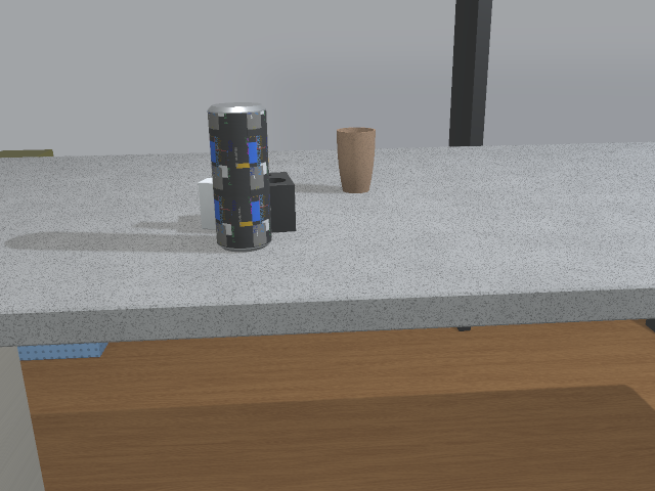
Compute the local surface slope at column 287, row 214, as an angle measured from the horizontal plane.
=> 90°.
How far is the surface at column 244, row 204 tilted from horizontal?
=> 90°.
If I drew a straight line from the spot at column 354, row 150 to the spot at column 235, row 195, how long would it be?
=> 0.255m.
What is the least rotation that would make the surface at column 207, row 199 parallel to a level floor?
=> 90°.
